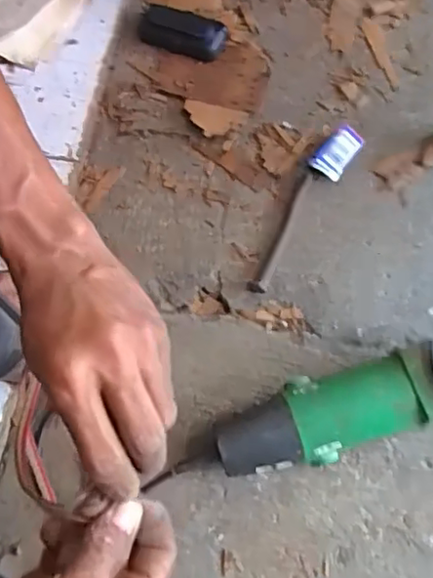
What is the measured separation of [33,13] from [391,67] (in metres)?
0.431

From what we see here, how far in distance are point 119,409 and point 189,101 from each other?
0.453 m

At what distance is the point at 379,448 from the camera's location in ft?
1.912

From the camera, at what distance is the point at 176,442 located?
591mm

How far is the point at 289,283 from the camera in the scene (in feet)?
2.048

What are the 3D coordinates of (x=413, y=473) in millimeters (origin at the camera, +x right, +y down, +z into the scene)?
(173, 157, 577)

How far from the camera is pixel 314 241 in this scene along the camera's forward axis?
0.634 metres

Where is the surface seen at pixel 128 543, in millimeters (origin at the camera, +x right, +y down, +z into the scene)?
(-48, 132, 349)

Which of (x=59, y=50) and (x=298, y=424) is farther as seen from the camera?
(x=59, y=50)

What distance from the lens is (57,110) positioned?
26.12 inches

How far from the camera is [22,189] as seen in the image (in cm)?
35.6

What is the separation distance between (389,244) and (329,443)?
21.2 centimetres

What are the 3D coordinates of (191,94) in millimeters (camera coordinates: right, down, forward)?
(-29, -228, 682)

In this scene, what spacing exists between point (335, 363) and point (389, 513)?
12.9 centimetres

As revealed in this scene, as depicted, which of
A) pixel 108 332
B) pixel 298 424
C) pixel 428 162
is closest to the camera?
pixel 108 332

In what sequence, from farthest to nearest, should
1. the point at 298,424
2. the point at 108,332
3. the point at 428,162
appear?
the point at 428,162 > the point at 298,424 > the point at 108,332

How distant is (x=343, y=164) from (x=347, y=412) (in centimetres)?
26.1

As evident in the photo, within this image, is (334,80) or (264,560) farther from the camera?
(334,80)

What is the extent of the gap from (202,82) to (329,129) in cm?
15.8

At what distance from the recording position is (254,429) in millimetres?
534

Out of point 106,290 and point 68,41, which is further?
point 68,41

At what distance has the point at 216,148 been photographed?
66.0 cm

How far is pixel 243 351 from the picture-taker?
606mm
